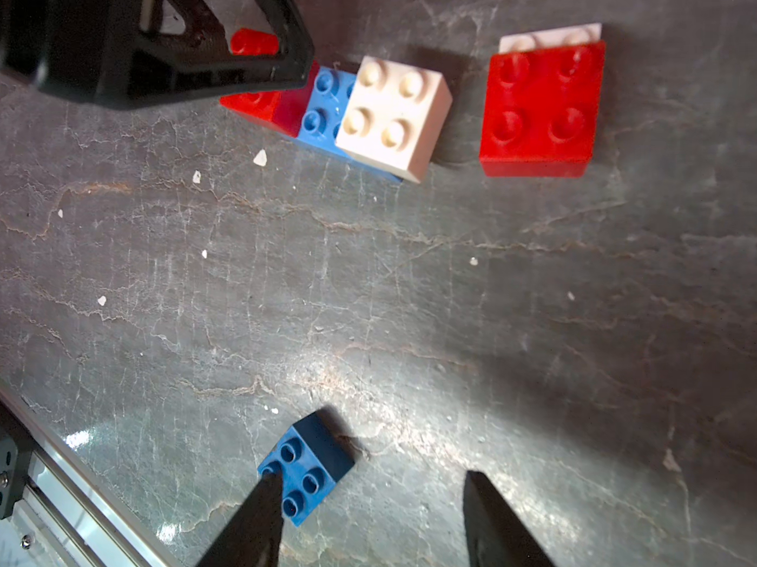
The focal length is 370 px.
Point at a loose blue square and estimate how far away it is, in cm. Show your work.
Pixel: (306, 466)
Edge pixels: (277, 443), (330, 490)
Size in pixels = √((330 - 277)² + (490 - 443)²) = 71 px
Physical size ≈ 3.1 cm
Depth = focal length · physical size / size in pixels = 370 · 3.1 / 71 = 16.2 cm
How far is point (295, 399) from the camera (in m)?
0.192
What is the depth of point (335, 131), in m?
0.161
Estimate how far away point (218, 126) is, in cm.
21.3
